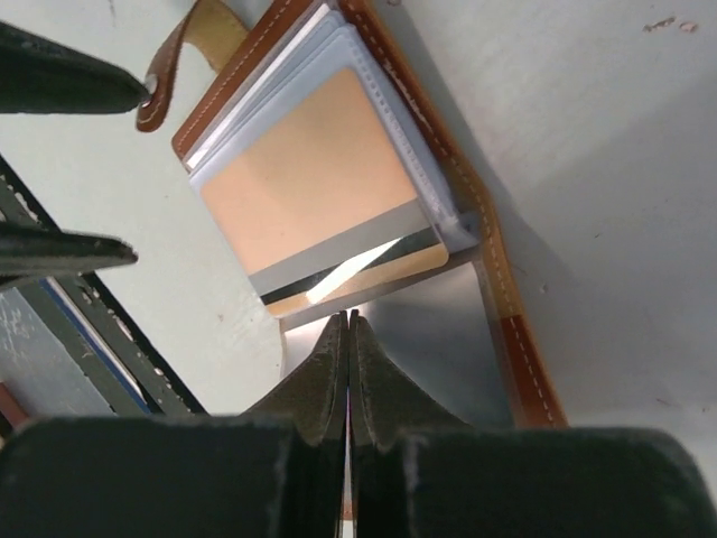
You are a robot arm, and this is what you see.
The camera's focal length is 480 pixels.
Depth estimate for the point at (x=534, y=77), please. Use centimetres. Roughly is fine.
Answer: Approx. 10 cm
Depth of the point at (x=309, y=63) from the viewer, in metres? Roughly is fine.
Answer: Approx. 0.12 m
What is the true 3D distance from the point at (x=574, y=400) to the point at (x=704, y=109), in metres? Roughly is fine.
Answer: Approx. 0.08 m
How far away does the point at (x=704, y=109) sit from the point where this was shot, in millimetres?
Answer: Approx. 91 mm
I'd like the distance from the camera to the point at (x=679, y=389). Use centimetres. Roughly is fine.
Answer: Approx. 12 cm
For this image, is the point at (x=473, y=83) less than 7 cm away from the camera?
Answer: No
